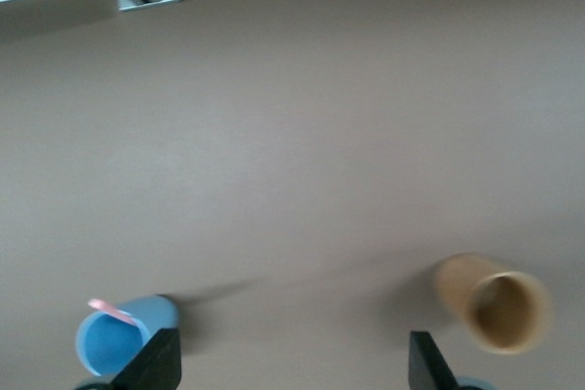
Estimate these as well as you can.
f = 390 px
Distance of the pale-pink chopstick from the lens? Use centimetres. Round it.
43 centimetres
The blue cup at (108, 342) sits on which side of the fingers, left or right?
left
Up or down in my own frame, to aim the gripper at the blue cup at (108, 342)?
down
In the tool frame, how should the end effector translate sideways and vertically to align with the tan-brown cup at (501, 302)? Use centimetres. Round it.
right: 23 centimetres / down: 11 centimetres
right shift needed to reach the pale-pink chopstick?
no
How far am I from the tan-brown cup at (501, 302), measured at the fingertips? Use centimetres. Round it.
39 centimetres
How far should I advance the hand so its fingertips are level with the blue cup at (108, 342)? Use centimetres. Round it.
29 centimetres
